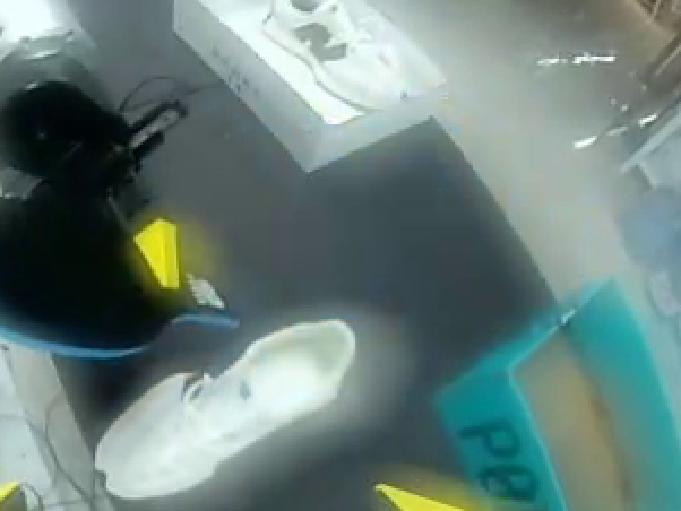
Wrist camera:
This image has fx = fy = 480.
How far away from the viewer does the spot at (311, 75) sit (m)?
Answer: 0.769
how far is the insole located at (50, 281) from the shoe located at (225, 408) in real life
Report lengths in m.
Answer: 0.250
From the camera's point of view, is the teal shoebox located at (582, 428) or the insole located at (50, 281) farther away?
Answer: teal shoebox
